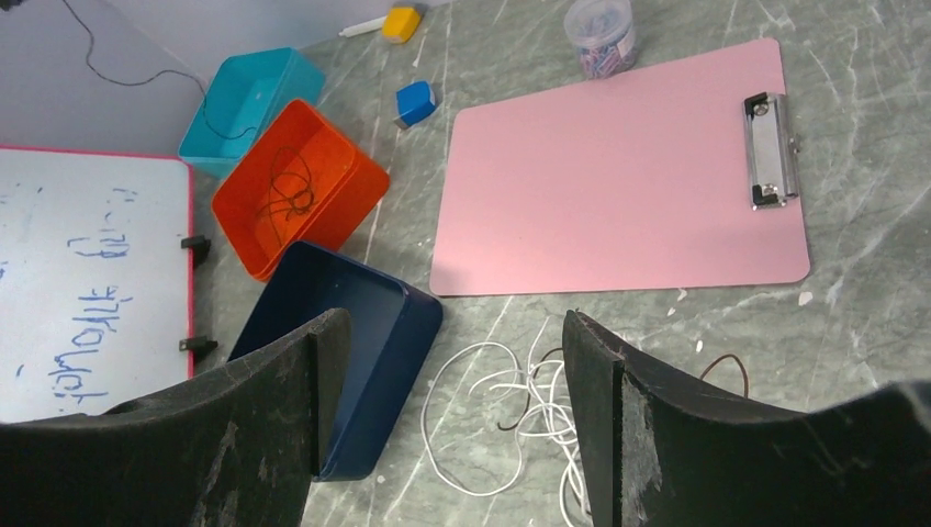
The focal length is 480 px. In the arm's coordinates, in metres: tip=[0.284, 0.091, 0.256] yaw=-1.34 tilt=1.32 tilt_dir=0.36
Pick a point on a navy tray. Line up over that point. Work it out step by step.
Navy tray: at (318, 282)
Going straight down, the gripper lands at: (619, 410)
Gap right in the image ≈ -0.316 m
Gap up in the image ≈ 0.153 m
Image right, in the arm's axes = (cos(yaw), sin(yaw)) = (cos(-1.34), sin(-1.34)) = (0.229, -0.973)
Image up, in the arm's axes = (-sin(yaw), cos(yaw)) = (0.973, 0.229)
Move = gap right × image right + gap up × image up = -0.316 × (0.229, -0.973) + 0.153 × (0.973, 0.229) = (0.077, 0.343) m
Goal = tip + move = (0.284, 0.091) + (0.077, 0.343) = (0.361, 0.434) m
Distance to move = √(0.077² + 0.343²) = 0.352 m
Lined up to begin with (within 0.02 m)? 0.352 ≥ 0.02, so no
